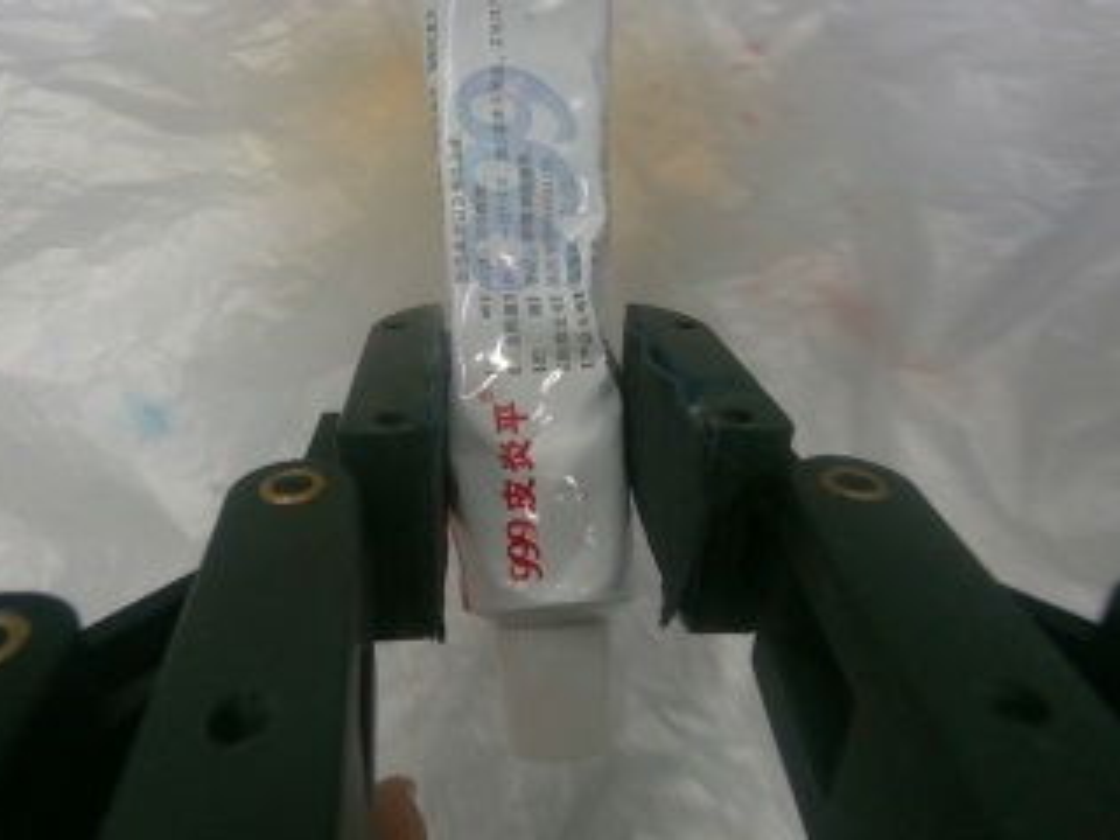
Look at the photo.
depth of the white cap at column 551, row 656
Give it in centimetres. No need to be exact. Just the number.

9

